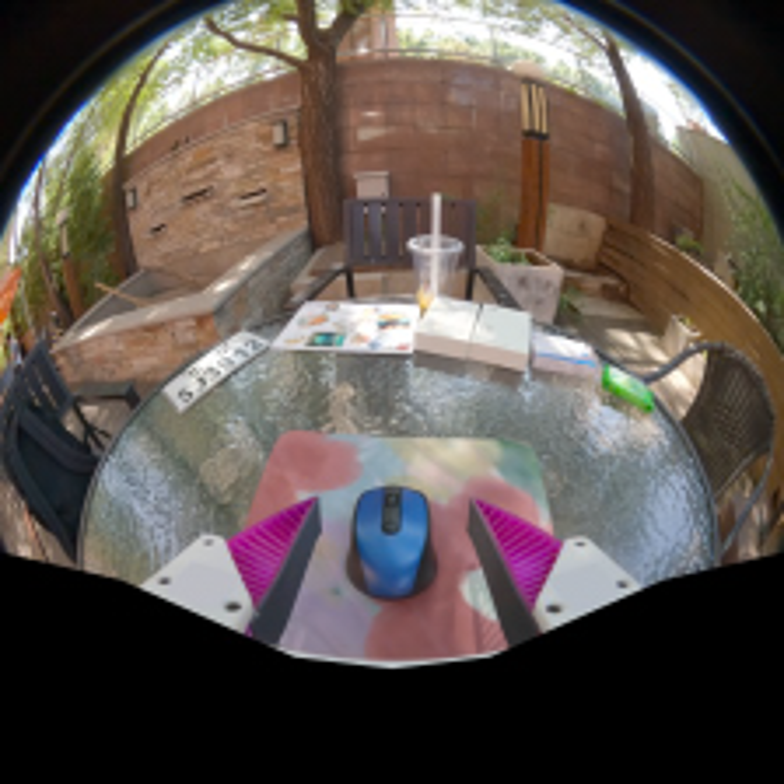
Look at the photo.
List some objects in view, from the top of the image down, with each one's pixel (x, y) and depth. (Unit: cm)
- white box: [369, 183], 244.5 cm
- black patio chair: [376, 232], 99.7 cm
- clear plastic cup: [435, 260], 43.6 cm
- white planter: [537, 285], 144.9 cm
- white box: [446, 330], 39.0 cm
- white box: [502, 337], 37.9 cm
- white box: [551, 351], 37.4 cm
- green packet: [614, 379], 32.2 cm
- white number plate: [190, 386], 36.0 cm
- blue computer mouse: [390, 533], 18.5 cm
- colorful mouse pad: [456, 617], 16.3 cm

